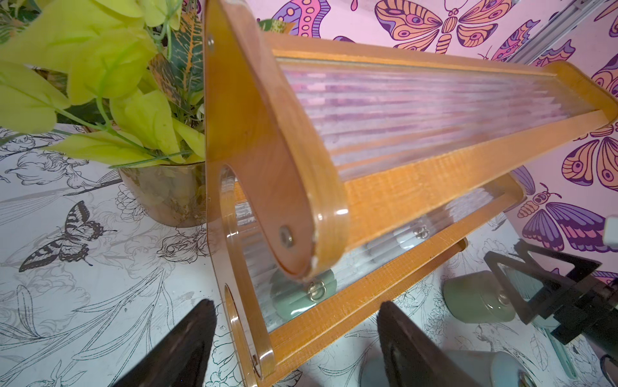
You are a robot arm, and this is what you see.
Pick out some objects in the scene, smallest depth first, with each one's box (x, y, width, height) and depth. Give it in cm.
green potted plant: [0, 0, 206, 227], 14.7 cm
green cylindrical container: [445, 350, 91, 37], 28.6 cm
green cylindrical container: [443, 271, 73, 52], 36.2 cm

